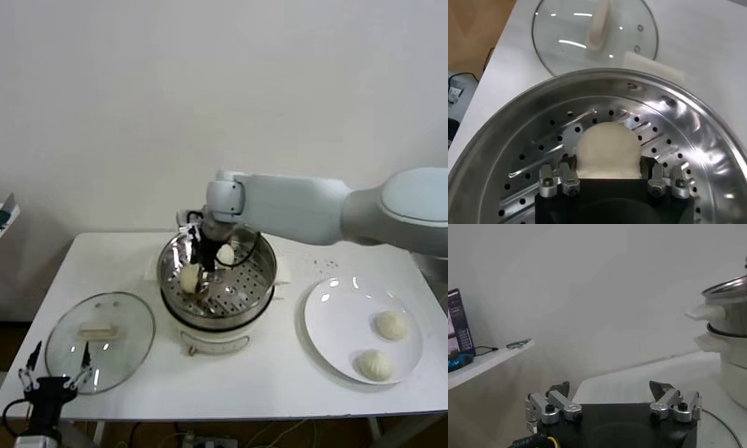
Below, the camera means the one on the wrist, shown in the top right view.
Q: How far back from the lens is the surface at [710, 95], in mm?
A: Roughly 452 millimetres.
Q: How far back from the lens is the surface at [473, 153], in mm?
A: Roughly 174 millimetres.
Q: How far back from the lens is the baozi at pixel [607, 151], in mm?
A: Roughly 228 millimetres.
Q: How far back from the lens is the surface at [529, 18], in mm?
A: Roughly 444 millimetres.
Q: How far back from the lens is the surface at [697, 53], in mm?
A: Roughly 470 millimetres.
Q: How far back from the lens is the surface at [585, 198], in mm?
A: Roughly 146 millimetres.
